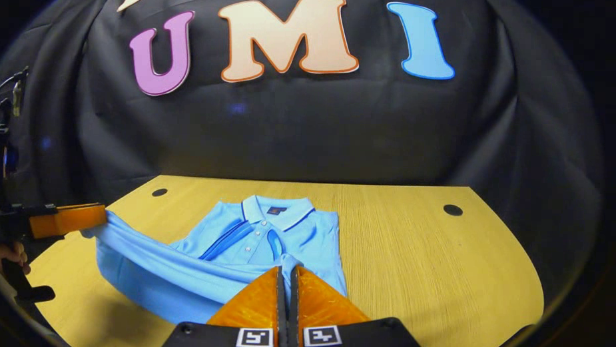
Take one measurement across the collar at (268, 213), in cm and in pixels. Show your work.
Physical span ≈ 14.1 cm
Endpoints: (242, 212), (308, 215)
Span in pixels = √((308 - 242)² + (215 - 212)²) = 66 px
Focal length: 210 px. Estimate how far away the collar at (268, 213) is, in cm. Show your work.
Depth = focal length × physical span / span in pixels = 210 × 14.1 / 66 = 44.9 cm
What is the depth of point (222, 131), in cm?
55.9
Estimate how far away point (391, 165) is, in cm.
52.1
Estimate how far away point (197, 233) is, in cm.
37.7
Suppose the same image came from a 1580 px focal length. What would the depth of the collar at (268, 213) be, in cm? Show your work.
Depth = focal length × physical span / span in pixels = 1580 × 14.1 / 66 = 337.5 cm
